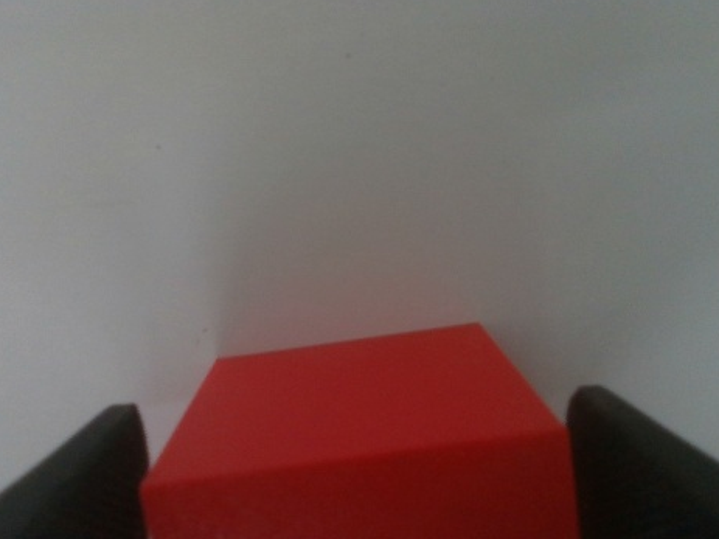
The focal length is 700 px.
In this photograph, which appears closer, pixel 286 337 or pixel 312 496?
pixel 312 496

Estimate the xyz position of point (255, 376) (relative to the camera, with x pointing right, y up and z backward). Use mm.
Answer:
(-19, -19, -126)

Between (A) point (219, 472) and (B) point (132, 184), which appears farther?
(B) point (132, 184)

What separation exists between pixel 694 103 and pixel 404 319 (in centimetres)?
6.5

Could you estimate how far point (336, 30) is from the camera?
4.98 inches

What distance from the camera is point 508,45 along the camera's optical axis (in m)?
0.13

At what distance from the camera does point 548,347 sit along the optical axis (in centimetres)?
13.3

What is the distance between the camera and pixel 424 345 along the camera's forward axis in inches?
5.17

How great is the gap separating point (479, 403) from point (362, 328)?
0.03 meters

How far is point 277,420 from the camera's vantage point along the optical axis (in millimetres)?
107

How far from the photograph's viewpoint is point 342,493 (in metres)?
0.09

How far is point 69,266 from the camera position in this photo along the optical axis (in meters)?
0.13

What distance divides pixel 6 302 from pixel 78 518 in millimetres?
58

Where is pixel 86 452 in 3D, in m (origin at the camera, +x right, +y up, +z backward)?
(-0.038, -0.025, -0.097)

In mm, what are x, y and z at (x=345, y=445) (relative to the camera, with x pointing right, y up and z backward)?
(-2, -24, -96)

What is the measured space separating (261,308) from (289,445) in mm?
40

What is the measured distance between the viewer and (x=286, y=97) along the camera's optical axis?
0.420 feet

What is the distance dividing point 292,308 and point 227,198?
0.079ft

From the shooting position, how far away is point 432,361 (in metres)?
0.12

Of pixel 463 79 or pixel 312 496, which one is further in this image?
pixel 463 79

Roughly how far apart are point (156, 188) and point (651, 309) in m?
0.10
